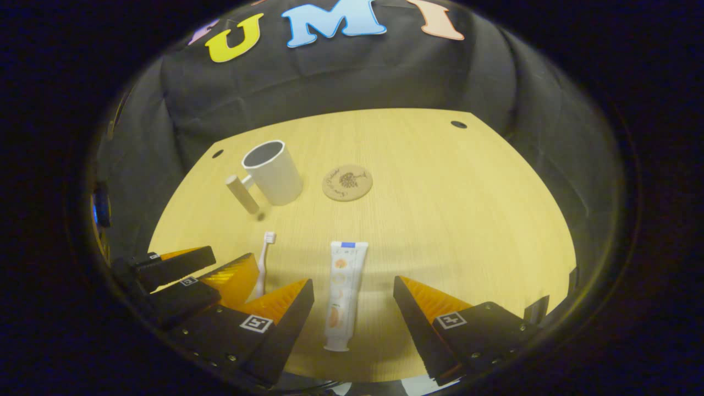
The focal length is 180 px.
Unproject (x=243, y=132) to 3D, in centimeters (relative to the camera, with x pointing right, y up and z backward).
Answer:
(-51.1, 36.9, -64.7)

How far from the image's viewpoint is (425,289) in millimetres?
115

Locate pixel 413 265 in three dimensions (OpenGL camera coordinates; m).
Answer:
(0.082, -0.098, -0.216)

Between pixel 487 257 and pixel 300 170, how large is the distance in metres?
0.404

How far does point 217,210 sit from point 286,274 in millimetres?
256

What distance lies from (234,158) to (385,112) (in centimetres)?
53.4

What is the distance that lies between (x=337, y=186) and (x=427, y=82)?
56.6 cm

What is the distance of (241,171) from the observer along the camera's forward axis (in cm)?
39.7

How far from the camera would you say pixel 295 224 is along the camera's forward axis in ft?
0.916

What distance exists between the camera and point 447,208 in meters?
0.266

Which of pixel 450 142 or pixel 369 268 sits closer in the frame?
pixel 369 268

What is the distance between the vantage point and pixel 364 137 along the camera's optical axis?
1.399 ft

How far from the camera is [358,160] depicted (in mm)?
365

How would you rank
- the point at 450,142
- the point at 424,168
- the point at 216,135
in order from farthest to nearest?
the point at 216,135
the point at 450,142
the point at 424,168

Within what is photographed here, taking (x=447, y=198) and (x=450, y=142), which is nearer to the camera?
(x=447, y=198)

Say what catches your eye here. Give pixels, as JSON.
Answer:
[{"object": "blue band", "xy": [348, 245]}]

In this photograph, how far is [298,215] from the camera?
29.0cm

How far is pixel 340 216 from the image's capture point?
0.281 m
